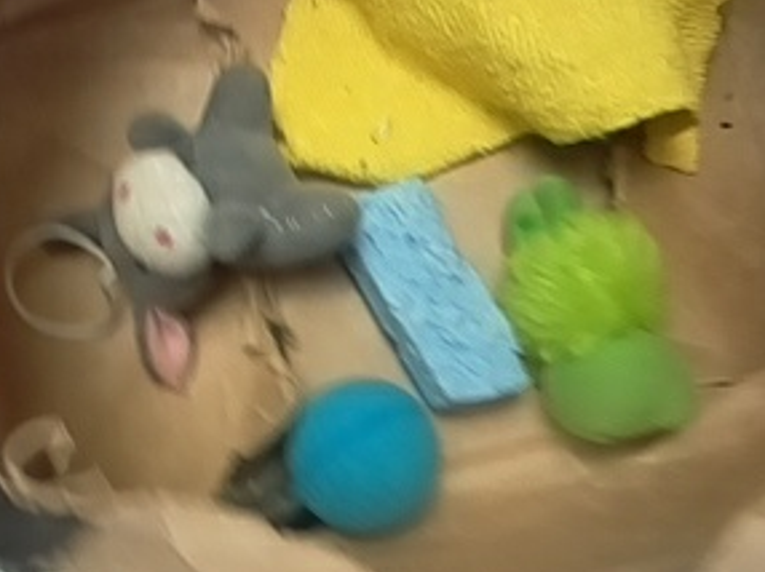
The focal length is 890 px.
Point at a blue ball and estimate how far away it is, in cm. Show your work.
Location: (367, 455)
Endpoints: (284, 458), (440, 458)
Size in the image = 440 − 284 = 156 px
True size ≈ 4.1 cm
Distance from the camera = focal length × true size ÷ size in the image = 890 × 4.1 ÷ 156 = 23.4 cm
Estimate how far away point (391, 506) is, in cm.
22.9
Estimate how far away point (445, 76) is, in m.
0.255
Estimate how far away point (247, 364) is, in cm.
25.2
